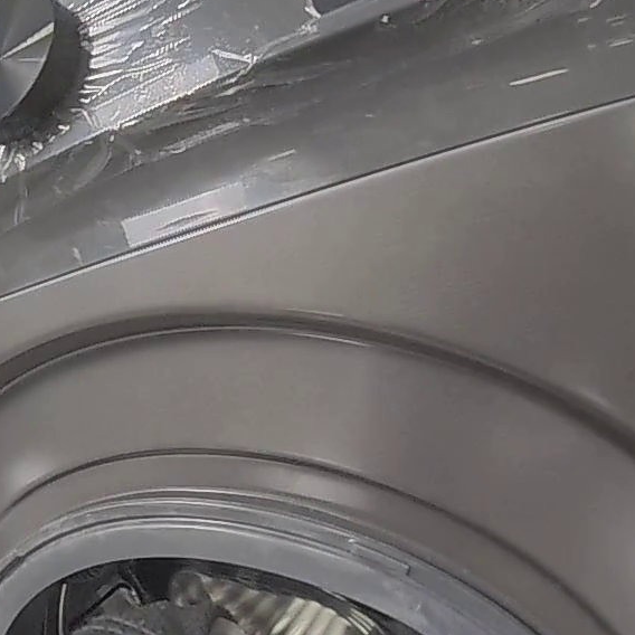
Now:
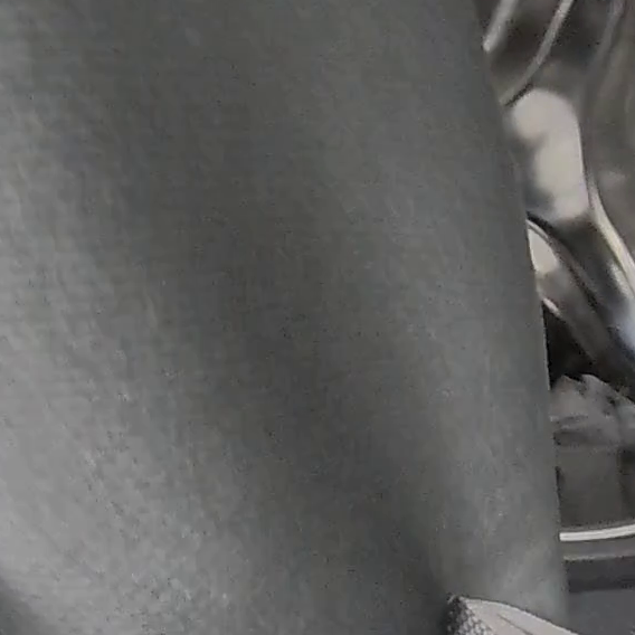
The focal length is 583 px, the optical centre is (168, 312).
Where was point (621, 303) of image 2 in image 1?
out of view
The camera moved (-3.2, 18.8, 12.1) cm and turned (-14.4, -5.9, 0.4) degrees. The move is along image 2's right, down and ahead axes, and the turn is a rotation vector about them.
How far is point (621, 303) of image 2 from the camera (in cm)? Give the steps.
In image 1: out of view, so can't triangulate
Depth ≈ 34.1 cm
